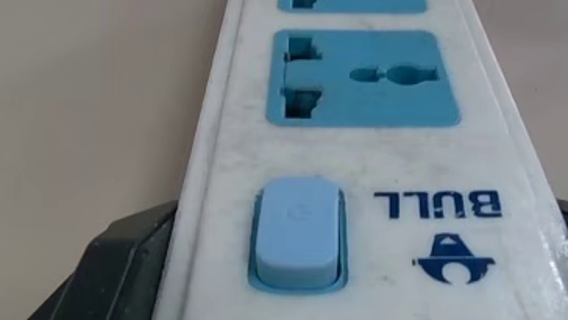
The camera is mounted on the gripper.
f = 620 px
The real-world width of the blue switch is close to 1 cm.
